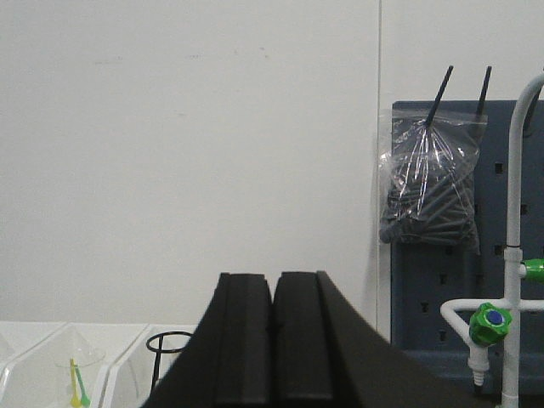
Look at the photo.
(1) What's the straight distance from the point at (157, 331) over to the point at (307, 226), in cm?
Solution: 35.2 cm
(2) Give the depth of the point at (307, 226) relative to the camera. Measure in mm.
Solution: 861 mm
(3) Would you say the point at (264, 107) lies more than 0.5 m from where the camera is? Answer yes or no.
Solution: Yes
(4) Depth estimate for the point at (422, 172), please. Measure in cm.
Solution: 78.3 cm
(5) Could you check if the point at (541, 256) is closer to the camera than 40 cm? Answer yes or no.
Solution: No
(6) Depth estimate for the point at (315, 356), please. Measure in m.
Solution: 0.081 m
